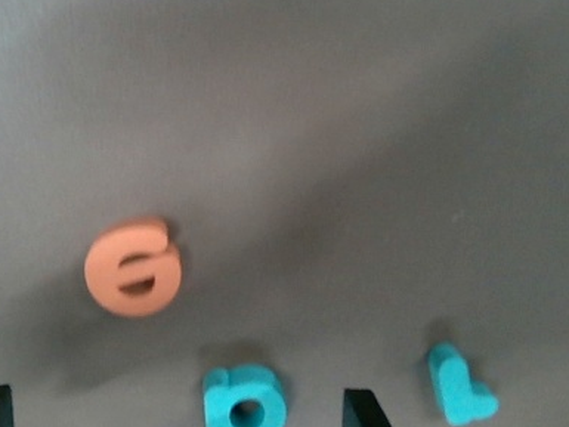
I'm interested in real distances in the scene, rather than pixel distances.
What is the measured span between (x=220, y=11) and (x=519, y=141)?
89 mm

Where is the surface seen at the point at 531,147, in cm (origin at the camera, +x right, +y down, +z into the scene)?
(6.8, -1.9, 16.5)

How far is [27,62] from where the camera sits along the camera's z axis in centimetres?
13.4

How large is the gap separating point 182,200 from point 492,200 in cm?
8.7

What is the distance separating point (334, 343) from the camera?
17.6cm

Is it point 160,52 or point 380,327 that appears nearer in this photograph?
point 160,52

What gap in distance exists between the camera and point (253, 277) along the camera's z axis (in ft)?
0.54

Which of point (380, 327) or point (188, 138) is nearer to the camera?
point (188, 138)

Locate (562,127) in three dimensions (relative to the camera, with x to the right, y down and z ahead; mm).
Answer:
(76, -24, 164)

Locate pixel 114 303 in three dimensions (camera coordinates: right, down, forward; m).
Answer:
(-0.046, 0.024, 0.151)

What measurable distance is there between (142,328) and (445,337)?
0.09m

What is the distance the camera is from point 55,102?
13.8 cm

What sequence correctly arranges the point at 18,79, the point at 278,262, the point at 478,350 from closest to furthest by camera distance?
1. the point at 18,79
2. the point at 278,262
3. the point at 478,350

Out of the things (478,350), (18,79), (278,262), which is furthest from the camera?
(478,350)

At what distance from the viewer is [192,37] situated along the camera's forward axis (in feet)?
0.46

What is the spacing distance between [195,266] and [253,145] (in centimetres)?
3.8

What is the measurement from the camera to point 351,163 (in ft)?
0.52

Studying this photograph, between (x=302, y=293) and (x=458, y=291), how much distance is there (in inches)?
1.86

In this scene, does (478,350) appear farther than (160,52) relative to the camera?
Yes

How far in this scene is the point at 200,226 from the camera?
156 millimetres

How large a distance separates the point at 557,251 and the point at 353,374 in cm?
7.1

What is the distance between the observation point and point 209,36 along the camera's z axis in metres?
0.14

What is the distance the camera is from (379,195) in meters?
0.16
